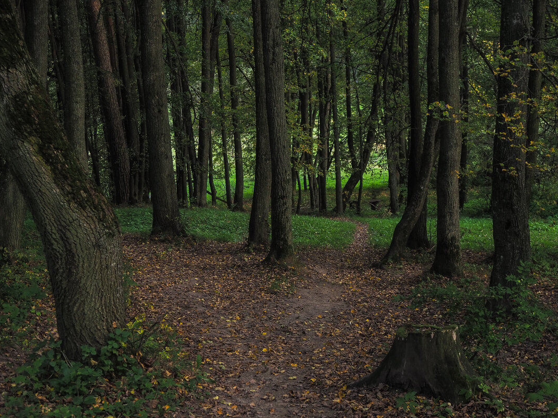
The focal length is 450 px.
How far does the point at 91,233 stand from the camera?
4894 millimetres

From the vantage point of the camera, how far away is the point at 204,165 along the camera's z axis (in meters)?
22.3

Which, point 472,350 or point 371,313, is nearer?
point 472,350

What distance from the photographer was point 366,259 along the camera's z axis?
566 inches

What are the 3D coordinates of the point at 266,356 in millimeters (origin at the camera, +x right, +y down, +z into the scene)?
(-199, 2388, 7330)

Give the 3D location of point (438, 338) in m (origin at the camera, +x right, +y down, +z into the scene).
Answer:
(1.90, 1.55, 5.39)

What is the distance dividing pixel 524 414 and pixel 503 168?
13.2 ft

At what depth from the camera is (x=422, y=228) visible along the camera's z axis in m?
14.1

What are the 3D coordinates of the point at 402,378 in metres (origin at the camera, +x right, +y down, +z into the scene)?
(1.50, 2.06, 5.51)

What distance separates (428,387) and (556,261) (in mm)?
9430

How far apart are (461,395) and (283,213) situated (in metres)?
7.24

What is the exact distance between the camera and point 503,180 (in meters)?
7.56

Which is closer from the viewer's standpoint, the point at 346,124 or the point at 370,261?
the point at 370,261

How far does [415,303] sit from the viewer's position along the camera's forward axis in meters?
7.67

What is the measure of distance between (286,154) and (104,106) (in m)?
9.74

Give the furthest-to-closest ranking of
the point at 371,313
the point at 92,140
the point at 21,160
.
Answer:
the point at 92,140 > the point at 371,313 > the point at 21,160

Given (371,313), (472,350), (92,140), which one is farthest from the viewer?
(92,140)

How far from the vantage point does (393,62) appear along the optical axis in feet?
52.8

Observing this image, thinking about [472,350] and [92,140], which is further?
[92,140]

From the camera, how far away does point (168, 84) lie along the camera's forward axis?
19594 millimetres

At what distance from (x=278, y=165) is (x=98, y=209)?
7.22 metres

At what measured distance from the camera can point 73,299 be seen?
194 inches

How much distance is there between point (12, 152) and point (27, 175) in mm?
270
